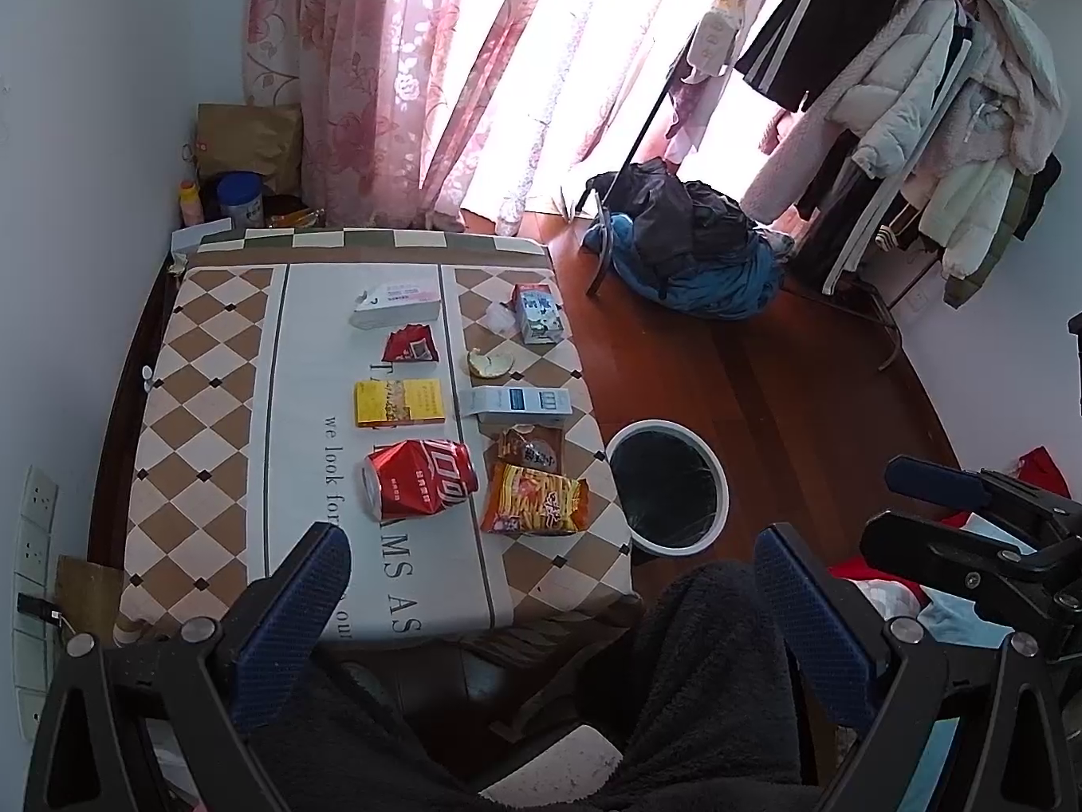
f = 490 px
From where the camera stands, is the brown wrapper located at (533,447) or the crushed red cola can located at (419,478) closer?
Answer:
The crushed red cola can.
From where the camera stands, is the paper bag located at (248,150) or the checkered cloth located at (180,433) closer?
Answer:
The checkered cloth.
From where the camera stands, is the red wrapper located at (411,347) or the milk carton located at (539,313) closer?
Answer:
The red wrapper.
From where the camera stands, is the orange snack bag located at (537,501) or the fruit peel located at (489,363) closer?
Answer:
The orange snack bag.
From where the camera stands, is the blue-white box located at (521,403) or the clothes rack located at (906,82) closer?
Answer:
The blue-white box.
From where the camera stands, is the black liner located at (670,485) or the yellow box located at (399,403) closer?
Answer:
The yellow box.
